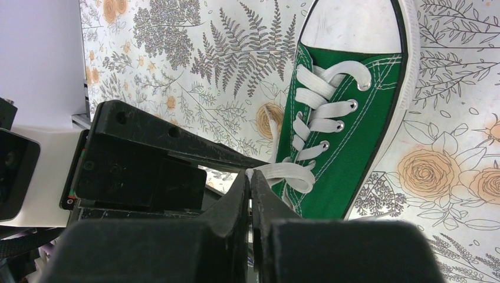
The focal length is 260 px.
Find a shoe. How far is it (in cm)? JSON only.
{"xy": [353, 84], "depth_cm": 17.7}
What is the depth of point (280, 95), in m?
0.262
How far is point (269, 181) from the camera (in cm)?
18.2
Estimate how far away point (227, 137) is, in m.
0.318
